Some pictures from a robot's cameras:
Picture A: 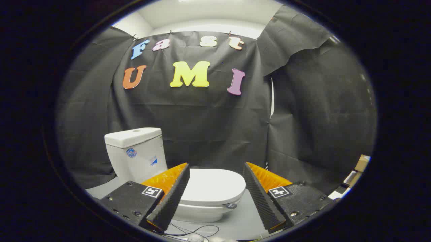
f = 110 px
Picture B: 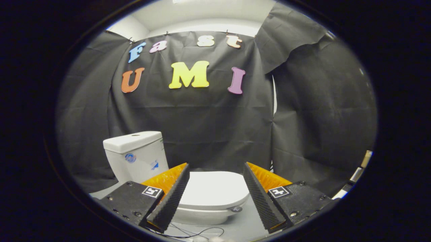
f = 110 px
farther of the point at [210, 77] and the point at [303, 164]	The point at [210, 77]
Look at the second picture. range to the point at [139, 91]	37.8 inches
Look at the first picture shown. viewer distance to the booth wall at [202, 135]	44.8 inches
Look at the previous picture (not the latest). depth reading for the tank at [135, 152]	13.7 inches
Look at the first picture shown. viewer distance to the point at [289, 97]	29.7 inches
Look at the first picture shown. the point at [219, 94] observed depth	42.8 inches
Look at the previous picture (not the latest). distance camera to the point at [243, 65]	41.8 inches
